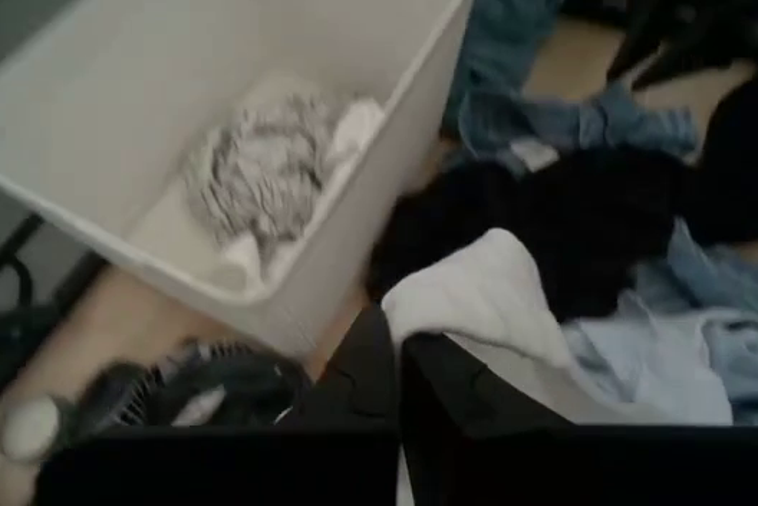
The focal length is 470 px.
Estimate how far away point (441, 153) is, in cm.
56.7
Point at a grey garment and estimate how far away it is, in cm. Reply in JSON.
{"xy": [259, 168], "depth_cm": 46.6}
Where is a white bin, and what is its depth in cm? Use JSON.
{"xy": [73, 125], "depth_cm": 40.0}
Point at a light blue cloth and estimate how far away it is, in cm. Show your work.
Location: (501, 118)
Edge pixels: (461, 134), (694, 124)
Size in the image = √((694 − 461)² + (134 − 124)²) = 233 px
Actual size ≈ 23.6 cm
Depth = focal length × actual size ÷ size in the image = 470 × 23.6 ÷ 233 = 47.6 cm
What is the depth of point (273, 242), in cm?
46.0
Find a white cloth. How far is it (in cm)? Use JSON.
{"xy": [431, 298], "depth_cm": 10.1}
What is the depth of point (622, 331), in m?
0.341
